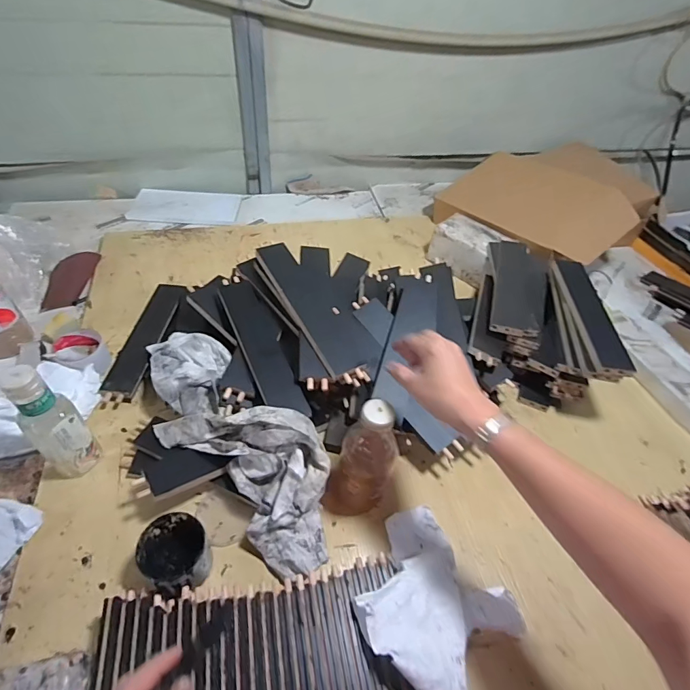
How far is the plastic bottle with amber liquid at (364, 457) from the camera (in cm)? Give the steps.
Edges: (386, 402), (341, 515)
True size ~ 16.3 cm
Size in the image = sqrt((386 - 341)**2 + (515 - 402)**2) = 122 px
Focal length ~ 420 px
Distance from the camera = focal length * true size / size in the image = 420 * 16.3 / 122 = 56.1 cm
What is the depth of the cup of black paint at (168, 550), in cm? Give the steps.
Edges: (171, 512), (171, 598)
True size ~ 10.9 cm
Size in the image = 598 - 512 = 86 px
Distance from the camera = focal length * true size / size in the image = 420 * 10.9 / 86 = 53.2 cm
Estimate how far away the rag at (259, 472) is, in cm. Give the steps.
Edges: (184, 416), (317, 570)
True size ~ 28.7 cm
Size in the image = sqrt((317 - 184)**2 + (570 - 416)**2) = 203 px
Distance from the camera = focal length * true size / size in the image = 420 * 28.7 / 203 = 59.4 cm
